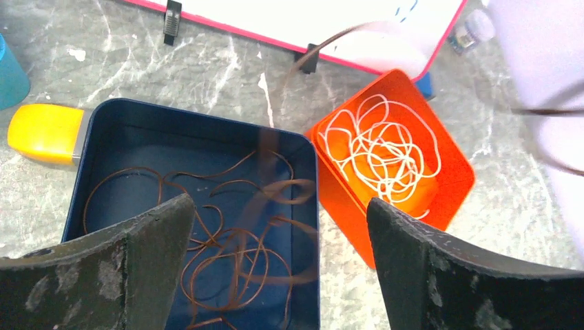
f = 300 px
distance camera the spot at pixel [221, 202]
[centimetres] Looks like 28.4 centimetres.
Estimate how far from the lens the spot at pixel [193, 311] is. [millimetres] Somewhere near 248 millimetres.
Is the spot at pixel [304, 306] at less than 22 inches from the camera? Yes.
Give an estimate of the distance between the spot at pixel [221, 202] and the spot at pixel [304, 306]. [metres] Best guess: 0.121 metres.
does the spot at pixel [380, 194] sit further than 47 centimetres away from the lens No.
